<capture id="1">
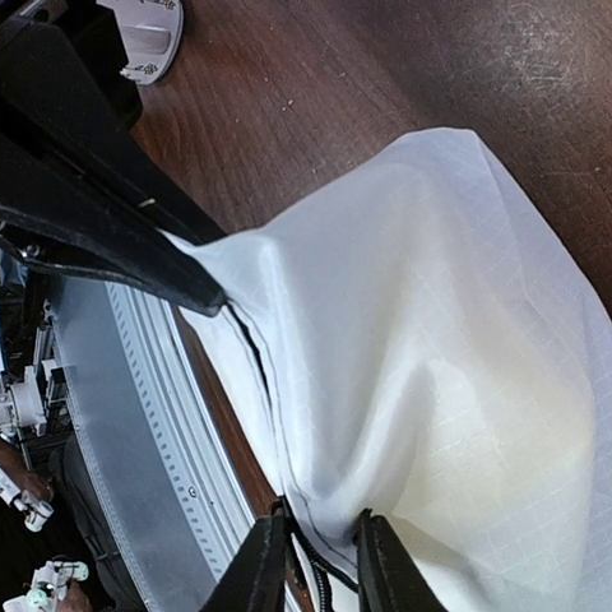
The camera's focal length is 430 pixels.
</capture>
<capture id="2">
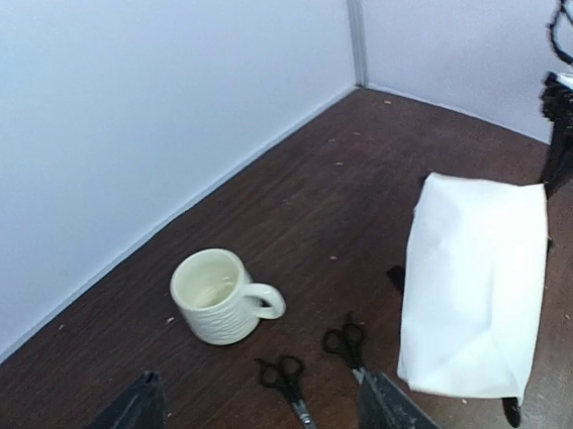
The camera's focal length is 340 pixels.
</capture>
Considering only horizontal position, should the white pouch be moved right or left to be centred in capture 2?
left
